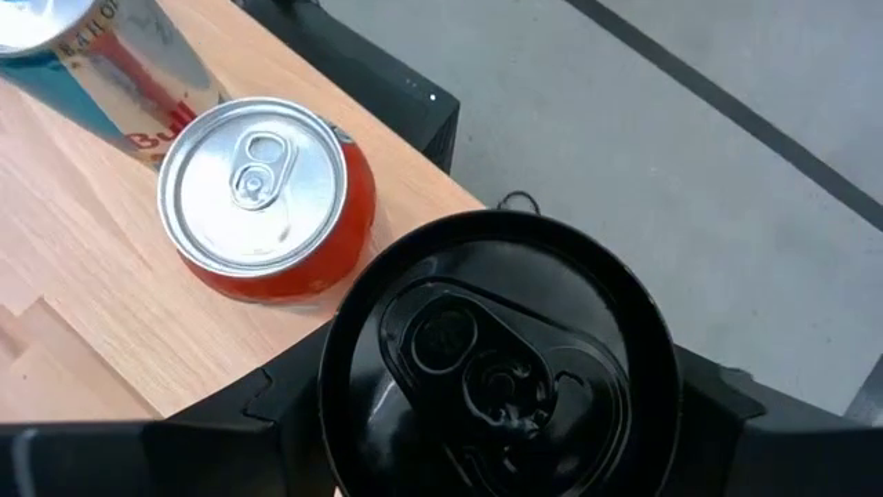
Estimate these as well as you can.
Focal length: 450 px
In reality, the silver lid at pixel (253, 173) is 5 cm wide.
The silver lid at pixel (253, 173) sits 13 cm from the camera.
